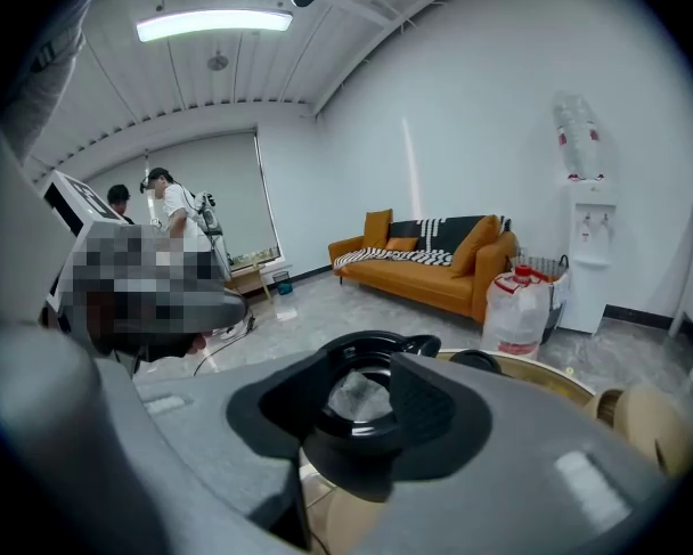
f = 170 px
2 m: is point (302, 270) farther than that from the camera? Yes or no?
Yes.
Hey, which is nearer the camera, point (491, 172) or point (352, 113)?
Point (491, 172).
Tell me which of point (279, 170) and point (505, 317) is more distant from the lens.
Point (279, 170).
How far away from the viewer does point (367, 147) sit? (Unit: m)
1.84 m.
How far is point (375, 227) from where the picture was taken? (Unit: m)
2.05 m.
